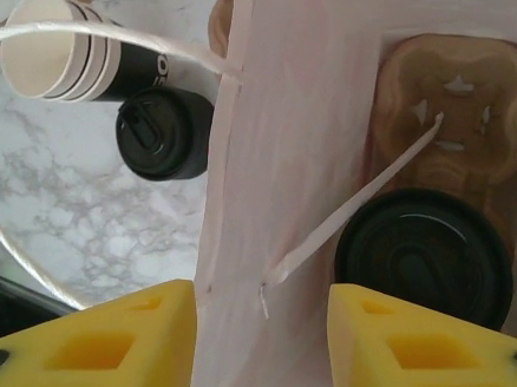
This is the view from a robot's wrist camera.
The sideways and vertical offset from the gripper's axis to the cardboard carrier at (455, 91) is 14.8 cm to the right and 5.4 cm down.
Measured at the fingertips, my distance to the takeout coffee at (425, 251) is 16.5 cm.
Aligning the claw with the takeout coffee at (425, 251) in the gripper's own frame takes 8.2 cm to the right and 8.3 cm down.
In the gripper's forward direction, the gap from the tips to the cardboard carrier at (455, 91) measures 27.0 cm.
